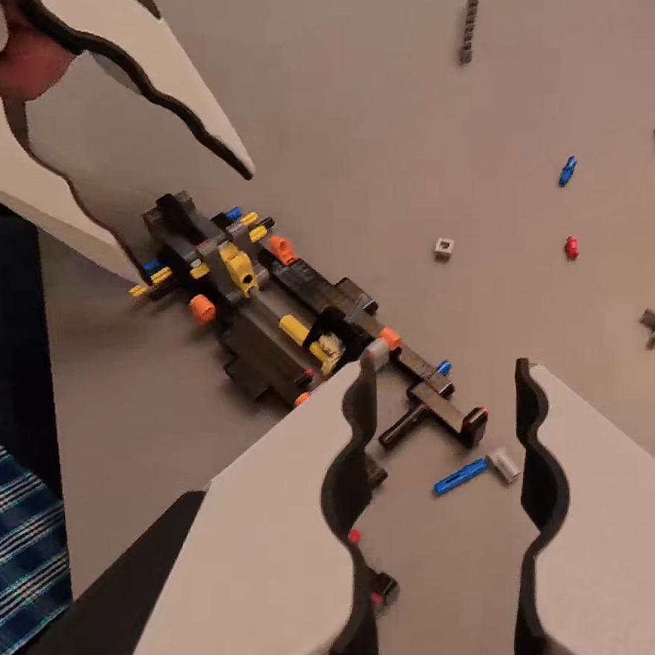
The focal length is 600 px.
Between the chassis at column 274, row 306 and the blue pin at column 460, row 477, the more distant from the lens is the chassis.
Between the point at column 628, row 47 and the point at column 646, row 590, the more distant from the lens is the point at column 628, row 47.
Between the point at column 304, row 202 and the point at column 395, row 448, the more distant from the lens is the point at column 304, row 202.
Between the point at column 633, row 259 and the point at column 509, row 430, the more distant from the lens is the point at column 633, row 259.
